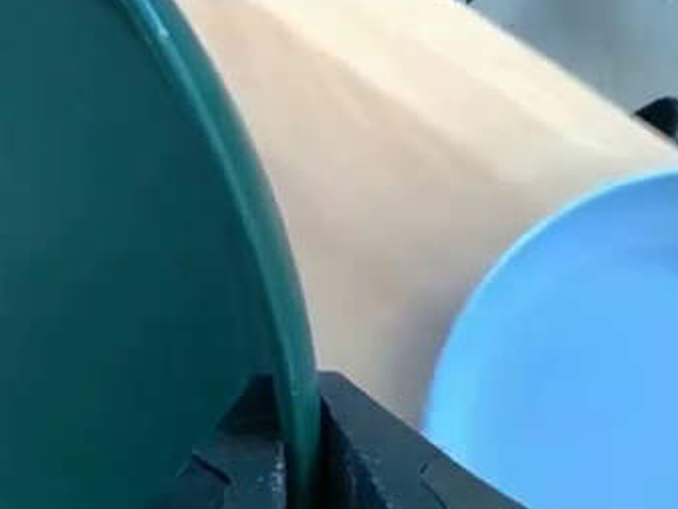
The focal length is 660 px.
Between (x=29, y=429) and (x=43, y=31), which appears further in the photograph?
(x=29, y=429)

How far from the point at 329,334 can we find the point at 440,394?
45mm

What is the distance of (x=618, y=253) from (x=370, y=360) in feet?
0.32

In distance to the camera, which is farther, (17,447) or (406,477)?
(17,447)

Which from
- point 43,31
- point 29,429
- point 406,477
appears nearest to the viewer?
point 406,477

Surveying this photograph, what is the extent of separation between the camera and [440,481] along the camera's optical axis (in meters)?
0.07

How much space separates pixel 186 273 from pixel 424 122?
0.17 metres

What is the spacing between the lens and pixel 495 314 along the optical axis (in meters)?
0.24

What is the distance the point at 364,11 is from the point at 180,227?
0.18 metres

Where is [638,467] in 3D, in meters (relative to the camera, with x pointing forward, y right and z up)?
(0.257, 0.110, -0.080)

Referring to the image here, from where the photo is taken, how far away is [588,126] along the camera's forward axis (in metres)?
0.27

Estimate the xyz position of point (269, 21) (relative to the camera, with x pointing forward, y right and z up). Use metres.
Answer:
(0.260, -0.028, 0.091)

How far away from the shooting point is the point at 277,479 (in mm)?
67

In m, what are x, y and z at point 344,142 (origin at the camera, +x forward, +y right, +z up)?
(0.258, 0.001, 0.043)

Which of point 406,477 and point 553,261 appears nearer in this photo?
point 406,477

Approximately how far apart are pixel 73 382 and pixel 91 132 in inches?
2.19

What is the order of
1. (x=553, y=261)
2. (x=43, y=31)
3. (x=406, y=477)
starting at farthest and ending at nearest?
1. (x=553, y=261)
2. (x=43, y=31)
3. (x=406, y=477)

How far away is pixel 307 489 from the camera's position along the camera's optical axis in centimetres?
8.3

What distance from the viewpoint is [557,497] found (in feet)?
0.83

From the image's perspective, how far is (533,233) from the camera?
233 mm

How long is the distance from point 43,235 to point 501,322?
0.545 feet

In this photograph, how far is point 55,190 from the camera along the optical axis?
0.420ft

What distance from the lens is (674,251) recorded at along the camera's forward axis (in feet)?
0.84
